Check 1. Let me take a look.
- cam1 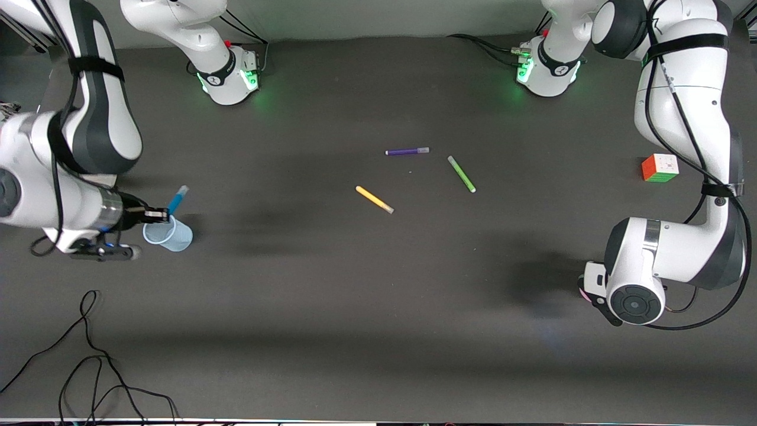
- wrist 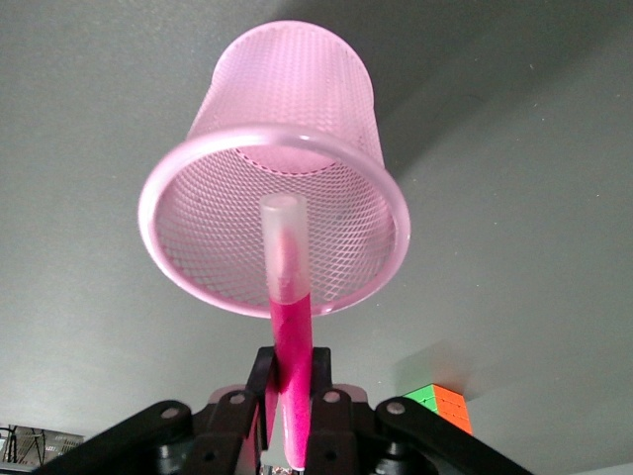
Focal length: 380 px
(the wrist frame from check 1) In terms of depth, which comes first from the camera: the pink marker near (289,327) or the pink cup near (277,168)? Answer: the pink marker
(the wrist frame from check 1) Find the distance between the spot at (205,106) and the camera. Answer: 0.126 m
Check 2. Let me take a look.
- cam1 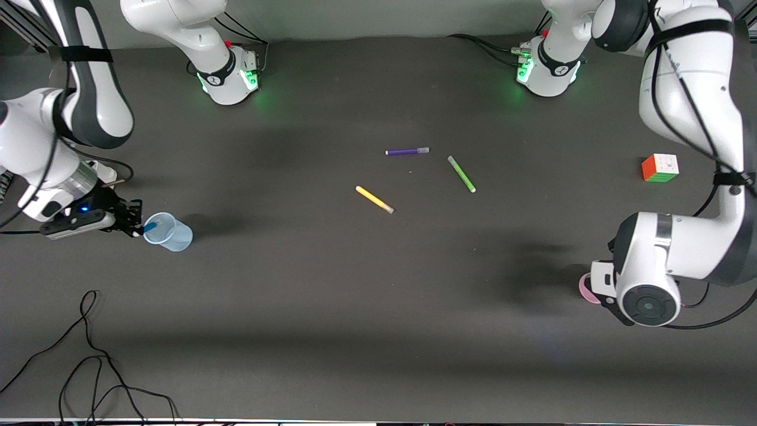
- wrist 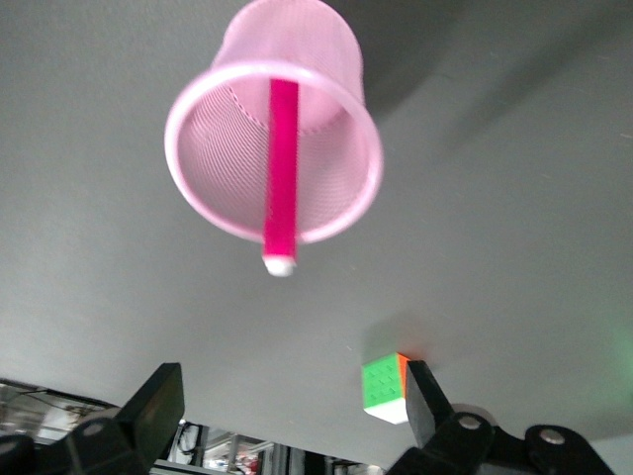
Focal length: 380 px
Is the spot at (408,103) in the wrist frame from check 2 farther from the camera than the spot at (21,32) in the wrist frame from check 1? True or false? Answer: true
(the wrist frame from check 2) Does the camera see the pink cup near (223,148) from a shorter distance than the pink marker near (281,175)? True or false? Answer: false
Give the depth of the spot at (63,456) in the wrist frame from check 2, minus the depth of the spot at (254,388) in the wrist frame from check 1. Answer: -0.028 m
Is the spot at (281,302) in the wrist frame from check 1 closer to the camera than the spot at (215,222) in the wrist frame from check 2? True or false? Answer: true
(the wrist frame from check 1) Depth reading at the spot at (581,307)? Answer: 0.319 m
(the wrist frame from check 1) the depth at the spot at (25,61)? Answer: 0.180 m
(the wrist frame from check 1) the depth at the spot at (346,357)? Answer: 0.390 m
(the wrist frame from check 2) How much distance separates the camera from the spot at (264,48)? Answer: 0.140 m
